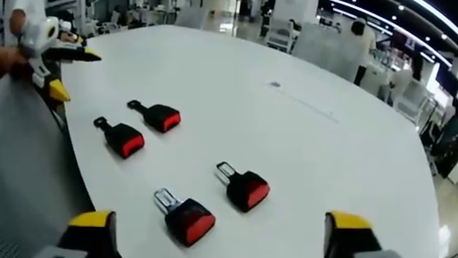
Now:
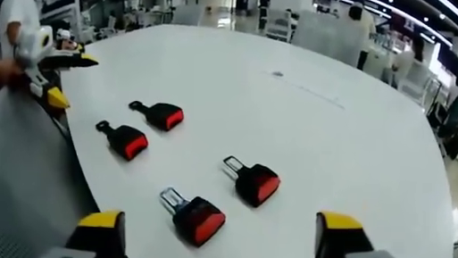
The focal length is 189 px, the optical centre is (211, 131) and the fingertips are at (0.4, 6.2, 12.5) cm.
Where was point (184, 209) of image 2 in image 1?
[176, 210]
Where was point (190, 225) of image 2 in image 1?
[182, 226]
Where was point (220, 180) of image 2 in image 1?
[212, 184]
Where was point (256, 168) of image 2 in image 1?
[248, 175]
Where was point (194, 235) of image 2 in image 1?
[185, 235]
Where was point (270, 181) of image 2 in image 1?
[259, 188]
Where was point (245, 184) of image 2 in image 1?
[236, 189]
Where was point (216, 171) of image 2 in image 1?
[209, 175]
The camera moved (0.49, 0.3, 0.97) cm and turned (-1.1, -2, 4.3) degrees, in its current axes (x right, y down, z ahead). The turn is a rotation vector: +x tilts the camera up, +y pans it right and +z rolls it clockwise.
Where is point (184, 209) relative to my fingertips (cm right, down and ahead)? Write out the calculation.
Match in image 1: (176, 210)
Lens distortion: small
Without the rotation = (176, 210) rotated by (1.1, 2, -4.3) degrees = (189, 207)
Disparity in x = 189 − 184 = 5 px, too small to triangulate
Estimated depth ≈ 20.7 cm
Right of the camera ≈ -3.2 cm
Down from the camera ≈ 9.1 cm
Offset = (right, down, depth) − fingertips = (-3.2, 9.1, 20.7) − (0.4, 6.2, 12.5) = (-3.6, 2.9, 8.2) cm
Would the fingertips close on that exact spot? no
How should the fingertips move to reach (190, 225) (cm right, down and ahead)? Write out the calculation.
Match in image 1: (182, 226)
Lens distortion: too large to triangulate
Estimated depth ≈ 18.8 cm
Right of the camera ≈ -2.3 cm
Down from the camera ≈ 10.3 cm
Offset = (right, down, depth) − fingertips = (-2.3, 10.3, 18.8) − (0.4, 6.2, 12.5) = (-2.7, 4.1, 6.3) cm
Would the fingertips close on that exact spot? no
